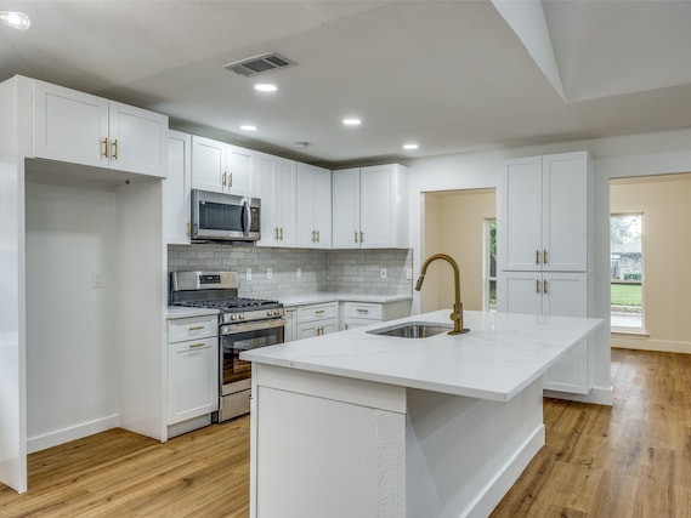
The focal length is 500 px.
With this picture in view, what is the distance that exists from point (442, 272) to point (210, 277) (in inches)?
151

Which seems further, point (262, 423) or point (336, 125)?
point (336, 125)

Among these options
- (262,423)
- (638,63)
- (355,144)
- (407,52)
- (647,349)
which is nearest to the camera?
(262,423)

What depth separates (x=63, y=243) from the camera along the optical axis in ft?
11.4

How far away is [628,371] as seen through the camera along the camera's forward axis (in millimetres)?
5731

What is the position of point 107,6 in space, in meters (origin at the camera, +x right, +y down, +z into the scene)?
(-1.01, -1.07, 2.13)

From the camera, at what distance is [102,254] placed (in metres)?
3.72

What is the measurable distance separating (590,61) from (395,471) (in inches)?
109

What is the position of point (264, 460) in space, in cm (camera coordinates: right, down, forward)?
(-34, 84, 210)

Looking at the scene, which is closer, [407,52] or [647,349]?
[407,52]

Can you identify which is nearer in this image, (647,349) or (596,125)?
(596,125)

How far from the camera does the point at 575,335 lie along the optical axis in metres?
2.45

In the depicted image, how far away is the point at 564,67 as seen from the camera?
124 inches

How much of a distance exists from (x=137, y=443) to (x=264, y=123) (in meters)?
2.49

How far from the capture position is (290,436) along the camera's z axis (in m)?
2.01

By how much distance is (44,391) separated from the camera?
336 centimetres

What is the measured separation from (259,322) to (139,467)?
137cm

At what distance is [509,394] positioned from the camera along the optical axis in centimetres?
142

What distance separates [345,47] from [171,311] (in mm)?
2251

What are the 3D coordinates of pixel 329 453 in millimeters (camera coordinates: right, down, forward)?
(-60, 737, 1906)

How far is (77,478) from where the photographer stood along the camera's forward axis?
2904 mm

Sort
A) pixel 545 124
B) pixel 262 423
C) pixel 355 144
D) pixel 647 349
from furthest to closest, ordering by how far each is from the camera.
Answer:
1. pixel 647 349
2. pixel 355 144
3. pixel 545 124
4. pixel 262 423

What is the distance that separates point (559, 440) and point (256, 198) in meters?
3.07
